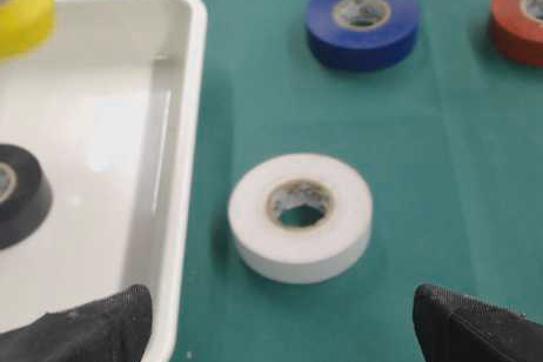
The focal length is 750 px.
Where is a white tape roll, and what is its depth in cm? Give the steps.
Location: (317, 252)
Endpoints: (229, 219), (370, 219)
Size in the image = 370 - 229 = 141 px
True size ≈ 7.3 cm
Depth = focal length × true size / size in the image = 750 × 7.3 / 141 = 38.8 cm
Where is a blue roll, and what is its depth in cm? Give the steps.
Location: (361, 32)
Endpoints: (308, 32), (417, 32)
Size in the image = 417 - 308 = 109 px
True size ≈ 7.0 cm
Depth = focal length × true size / size in the image = 750 × 7.0 / 109 = 48.2 cm
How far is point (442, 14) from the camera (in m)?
0.51
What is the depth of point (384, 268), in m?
0.39
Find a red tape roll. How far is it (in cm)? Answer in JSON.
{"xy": [542, 29], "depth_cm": 46.4}
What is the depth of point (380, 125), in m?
0.45
